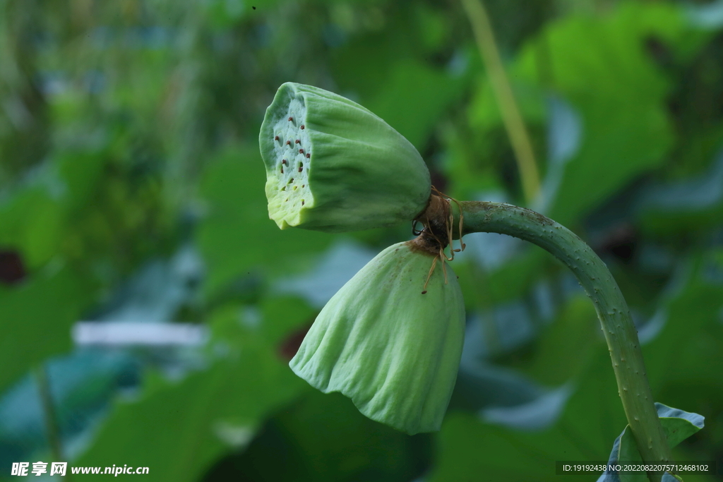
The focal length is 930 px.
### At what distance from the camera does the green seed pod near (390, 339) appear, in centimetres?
Approximately 47.2 centimetres.

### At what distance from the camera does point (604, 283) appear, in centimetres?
Approximately 46.8 centimetres.

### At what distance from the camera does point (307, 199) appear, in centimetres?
Approximately 44.3 centimetres.

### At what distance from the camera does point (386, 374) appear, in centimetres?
Approximately 46.6 centimetres.

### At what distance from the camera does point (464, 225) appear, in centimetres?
Approximately 46.3 centimetres.

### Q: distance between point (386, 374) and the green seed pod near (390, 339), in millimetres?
18 millimetres or so.

